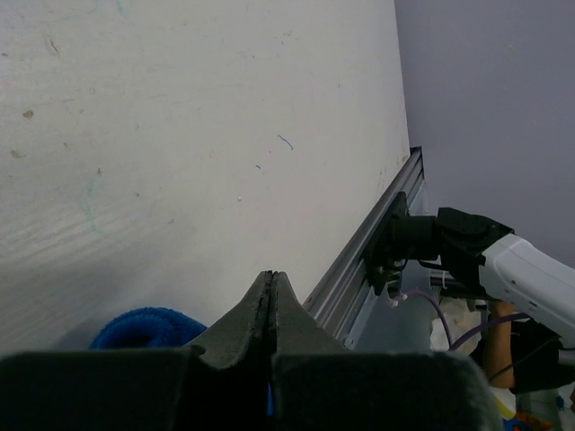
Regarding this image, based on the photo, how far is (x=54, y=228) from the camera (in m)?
0.133

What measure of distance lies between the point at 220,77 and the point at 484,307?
96.6 centimetres

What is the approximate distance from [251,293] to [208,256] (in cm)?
9.8

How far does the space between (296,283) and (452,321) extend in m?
0.737

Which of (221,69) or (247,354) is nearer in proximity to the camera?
(247,354)

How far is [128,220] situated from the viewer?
6.30 inches

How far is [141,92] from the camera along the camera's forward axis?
0.545 feet

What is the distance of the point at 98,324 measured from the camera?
14.7 cm

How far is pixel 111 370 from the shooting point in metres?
0.032

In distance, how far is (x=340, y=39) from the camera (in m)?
0.377

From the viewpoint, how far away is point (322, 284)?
0.334 m

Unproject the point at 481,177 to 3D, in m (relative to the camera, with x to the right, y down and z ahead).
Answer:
(0.377, -0.083, 0.698)

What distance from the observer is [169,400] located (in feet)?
0.101

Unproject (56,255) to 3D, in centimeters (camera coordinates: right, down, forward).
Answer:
(-9.1, 1.4, 13.3)

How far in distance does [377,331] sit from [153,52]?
426 mm

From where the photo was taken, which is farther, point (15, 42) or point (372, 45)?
point (372, 45)

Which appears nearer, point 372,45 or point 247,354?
point 247,354
